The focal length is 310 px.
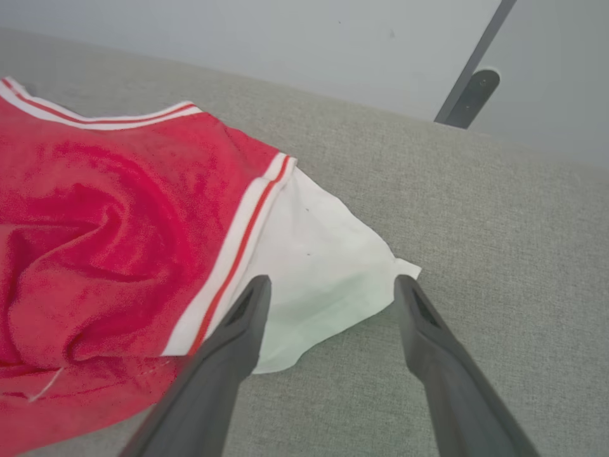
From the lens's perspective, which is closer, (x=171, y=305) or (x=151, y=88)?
(x=171, y=305)

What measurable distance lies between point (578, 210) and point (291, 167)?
0.820ft

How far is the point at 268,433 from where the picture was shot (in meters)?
0.181

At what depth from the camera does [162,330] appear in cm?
18.8

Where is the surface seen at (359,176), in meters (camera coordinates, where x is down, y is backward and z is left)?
(-0.041, -0.243, -0.043)

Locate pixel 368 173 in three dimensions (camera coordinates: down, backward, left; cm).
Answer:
(-4.3, -24.5, -5.0)

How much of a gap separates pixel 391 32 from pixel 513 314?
1.085 ft

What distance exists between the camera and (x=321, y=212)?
222 millimetres

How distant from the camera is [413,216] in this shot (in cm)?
23.3

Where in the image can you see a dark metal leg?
(468, 94)

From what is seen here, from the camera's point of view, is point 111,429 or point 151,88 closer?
point 111,429

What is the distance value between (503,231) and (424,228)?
6.6 centimetres

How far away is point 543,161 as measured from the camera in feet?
0.859

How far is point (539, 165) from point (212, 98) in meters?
0.288

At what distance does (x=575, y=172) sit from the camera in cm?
26.1

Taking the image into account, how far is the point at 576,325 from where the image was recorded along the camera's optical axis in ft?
0.716

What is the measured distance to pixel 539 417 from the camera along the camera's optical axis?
0.193 meters
